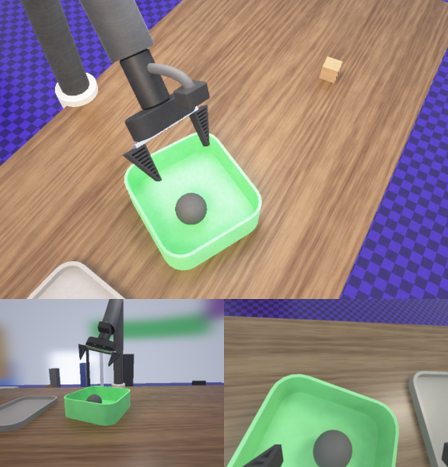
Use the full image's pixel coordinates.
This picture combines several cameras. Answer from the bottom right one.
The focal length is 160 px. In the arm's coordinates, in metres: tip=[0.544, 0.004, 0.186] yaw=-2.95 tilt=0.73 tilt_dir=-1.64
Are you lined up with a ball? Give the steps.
Ball: pixel (332, 451)
Where the gripper would land, going straight down: (333, 454)
Offset right in the picture ≈ 0.000 m
Offset up in the picture ≈ 0.004 m
Picture right, in the arm's axes = (cos(yaw), sin(yaw)) = (cos(-2.95), sin(-2.95)) = (-0.982, -0.190)
Picture up, in the arm's axes = (-sin(yaw), cos(yaw)) = (0.190, -0.982)
Move = offset right × picture right + offset up × picture up = 0.000 × (-0.982, -0.190) + 0.004 × (0.190, -0.982) = (0.001, -0.004) m
Goal = tip + move = (0.544, 0.004) + (0.001, -0.004) = (0.545, 0.000) m
Distance to move = √(0.001² + (-0.004)²) = 0.004 m
Lined up (within 0.02 m)? 0.004 < 0.02, so yes
